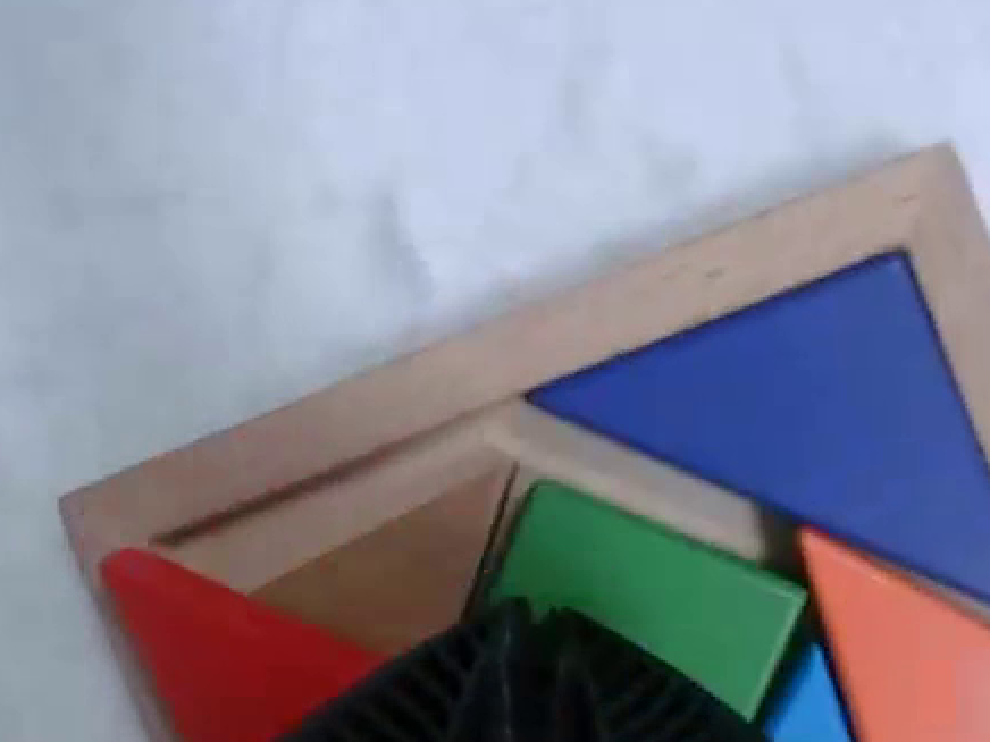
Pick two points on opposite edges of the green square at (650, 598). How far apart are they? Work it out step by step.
True size ≈ 3.9 cm
Opposite edges: (508, 538), (784, 655)
Size in pixels = √((784 - 508)² + (655 - 538)²) = 300 px
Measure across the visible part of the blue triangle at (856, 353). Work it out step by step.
True size ≈ 3.5 cm
Opposite edges: (784, 514), (901, 256)
Size in pixels = √((901 - 784)² + (514 - 256)²) = 283 px
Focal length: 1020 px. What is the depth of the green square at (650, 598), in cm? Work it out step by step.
Depth = focal length · true size / size in pixels = 1020 · 3.9 / 300 = 13.3 cm
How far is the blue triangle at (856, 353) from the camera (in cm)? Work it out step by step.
Depth = focal length · true size / size in pixels = 1020 · 3.5 / 283 = 12.6 cm
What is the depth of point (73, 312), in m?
0.144
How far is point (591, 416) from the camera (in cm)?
13.3
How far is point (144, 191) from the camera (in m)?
0.142
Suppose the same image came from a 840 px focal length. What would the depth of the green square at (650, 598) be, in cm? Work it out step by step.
Depth = focal length · true size / size in pixels = 840 · 3.9 / 300 = 10.9 cm
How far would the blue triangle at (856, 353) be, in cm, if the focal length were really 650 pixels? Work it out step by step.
Depth = focal length · true size / size in pixels = 650 · 3.5 / 283 = 8.0 cm
